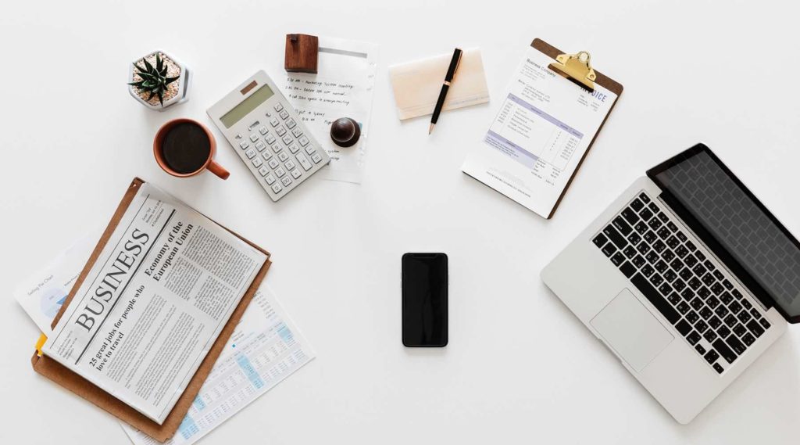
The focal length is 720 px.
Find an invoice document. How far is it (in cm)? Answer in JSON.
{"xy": [538, 135], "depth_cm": 107.7}
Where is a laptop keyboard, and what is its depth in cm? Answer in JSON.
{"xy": [681, 281], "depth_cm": 103.6}
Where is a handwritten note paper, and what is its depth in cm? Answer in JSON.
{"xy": [337, 101], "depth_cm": 108.2}
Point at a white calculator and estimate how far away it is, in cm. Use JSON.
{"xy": [269, 135], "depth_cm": 106.6}
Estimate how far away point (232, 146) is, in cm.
107.2
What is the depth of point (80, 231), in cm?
108.5
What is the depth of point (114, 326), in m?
1.08
